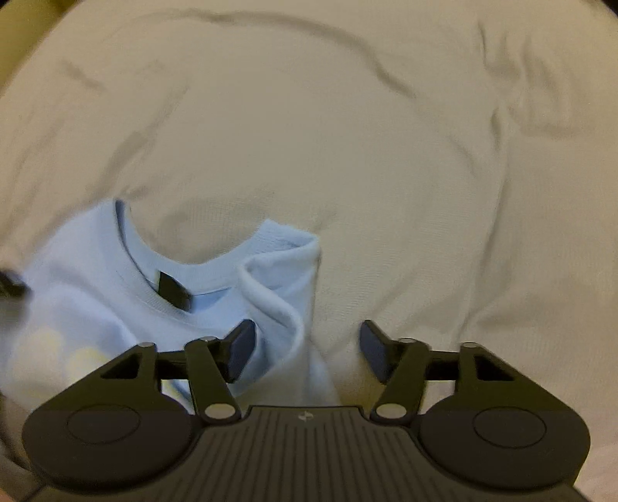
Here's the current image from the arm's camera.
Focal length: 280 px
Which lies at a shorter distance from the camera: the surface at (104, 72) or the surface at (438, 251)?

The surface at (438, 251)

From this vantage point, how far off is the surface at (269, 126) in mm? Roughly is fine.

218 mm

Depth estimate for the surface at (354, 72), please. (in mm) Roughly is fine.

222 mm

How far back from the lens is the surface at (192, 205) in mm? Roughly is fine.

209 mm

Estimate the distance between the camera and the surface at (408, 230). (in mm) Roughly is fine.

192 mm

